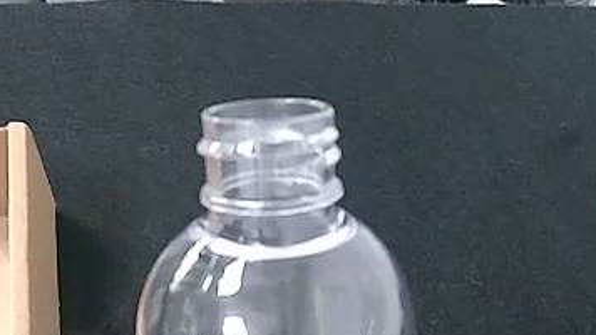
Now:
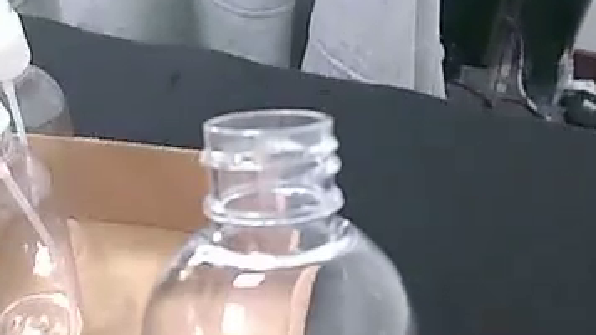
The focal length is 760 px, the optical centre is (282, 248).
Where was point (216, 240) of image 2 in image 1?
moved
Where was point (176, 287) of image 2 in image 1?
moved
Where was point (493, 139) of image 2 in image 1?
[256, 34]
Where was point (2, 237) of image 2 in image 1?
out of view
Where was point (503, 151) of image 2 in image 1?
[268, 45]
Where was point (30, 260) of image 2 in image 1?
out of view
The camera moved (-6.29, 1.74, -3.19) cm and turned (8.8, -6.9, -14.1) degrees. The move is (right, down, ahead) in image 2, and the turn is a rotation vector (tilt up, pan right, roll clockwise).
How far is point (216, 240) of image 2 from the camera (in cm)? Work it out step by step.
Same point in image 1: it moved, so can't triangulate
Depth ≈ 11.0 cm
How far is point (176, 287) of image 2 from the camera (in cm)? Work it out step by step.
Same point in image 1: it moved, so can't triangulate
Depth ≈ 11.2 cm
